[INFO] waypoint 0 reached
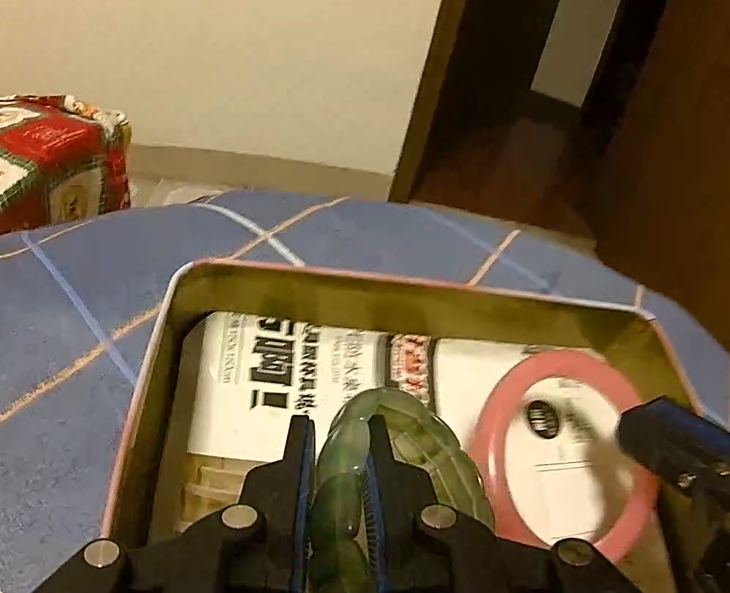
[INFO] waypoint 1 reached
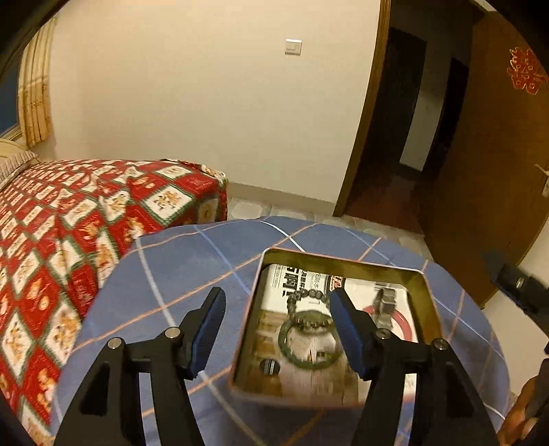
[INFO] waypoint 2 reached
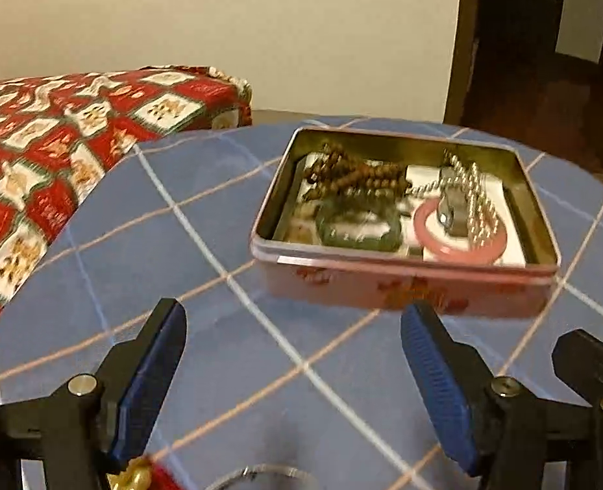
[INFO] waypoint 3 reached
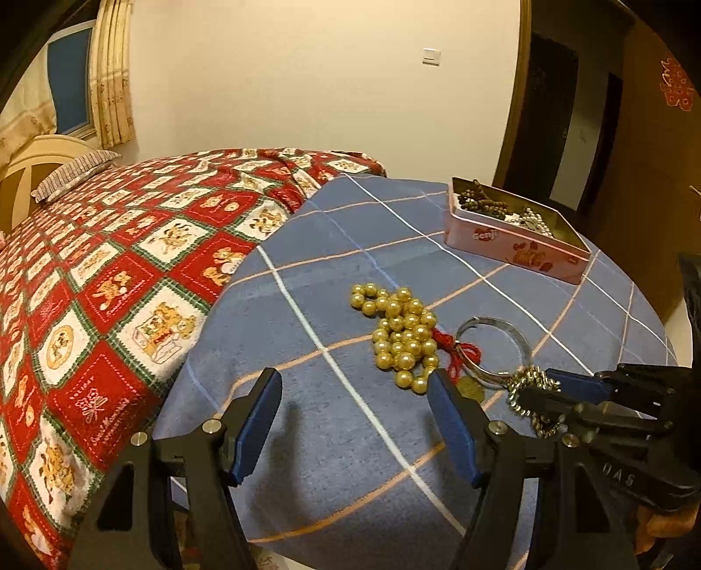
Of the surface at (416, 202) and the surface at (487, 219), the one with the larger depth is the surface at (416, 202).
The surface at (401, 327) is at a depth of 18.0 centimetres.
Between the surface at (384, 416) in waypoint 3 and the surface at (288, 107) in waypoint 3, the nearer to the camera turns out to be the surface at (384, 416) in waypoint 3.
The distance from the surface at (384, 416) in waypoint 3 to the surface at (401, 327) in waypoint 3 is 6.4 centimetres.
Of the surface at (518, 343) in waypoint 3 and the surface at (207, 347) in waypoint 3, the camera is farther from the surface at (518, 343) in waypoint 3.
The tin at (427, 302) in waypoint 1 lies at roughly 19.1 centimetres from the camera.
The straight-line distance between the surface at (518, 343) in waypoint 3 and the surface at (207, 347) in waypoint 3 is 23.6 centimetres.
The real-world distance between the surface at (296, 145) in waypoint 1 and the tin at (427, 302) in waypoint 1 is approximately 117.5 centimetres.
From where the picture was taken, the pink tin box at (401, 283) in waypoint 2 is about 23.5 centimetres away.
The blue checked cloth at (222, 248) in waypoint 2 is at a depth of 29.9 centimetres.
